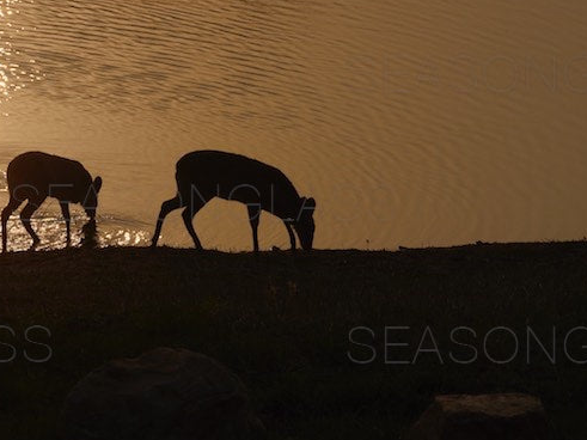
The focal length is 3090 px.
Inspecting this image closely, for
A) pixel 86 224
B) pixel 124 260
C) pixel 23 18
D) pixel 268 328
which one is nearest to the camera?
pixel 268 328

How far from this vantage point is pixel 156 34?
51.6 meters

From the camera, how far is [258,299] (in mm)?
26670

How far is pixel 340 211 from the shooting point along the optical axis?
41.1m

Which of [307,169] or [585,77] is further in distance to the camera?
[585,77]

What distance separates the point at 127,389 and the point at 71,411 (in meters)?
0.39

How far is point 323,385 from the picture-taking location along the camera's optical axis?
67.8ft

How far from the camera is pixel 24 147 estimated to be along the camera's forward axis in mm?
41741

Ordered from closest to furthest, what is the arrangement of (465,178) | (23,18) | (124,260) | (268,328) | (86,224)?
(268,328) < (124,260) < (86,224) < (465,178) < (23,18)

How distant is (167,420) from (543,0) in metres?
42.0

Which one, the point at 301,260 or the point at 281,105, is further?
the point at 281,105

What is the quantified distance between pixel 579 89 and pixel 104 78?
9073 mm

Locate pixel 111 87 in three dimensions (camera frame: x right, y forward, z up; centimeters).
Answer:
(-272, 4628, 198)

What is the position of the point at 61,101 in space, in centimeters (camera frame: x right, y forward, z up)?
(-340, 4520, 174)

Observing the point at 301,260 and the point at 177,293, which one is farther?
the point at 301,260

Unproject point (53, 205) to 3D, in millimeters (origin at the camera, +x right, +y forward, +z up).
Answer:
(-3200, 41118, 198)

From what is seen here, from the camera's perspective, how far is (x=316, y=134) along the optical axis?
1775 inches

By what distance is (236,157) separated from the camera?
34.9 metres

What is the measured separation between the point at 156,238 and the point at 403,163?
34.1 ft

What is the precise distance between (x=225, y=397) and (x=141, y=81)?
1164 inches

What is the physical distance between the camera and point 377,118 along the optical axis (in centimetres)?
4697

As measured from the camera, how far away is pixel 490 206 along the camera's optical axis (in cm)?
4267

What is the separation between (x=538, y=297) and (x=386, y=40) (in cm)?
2744
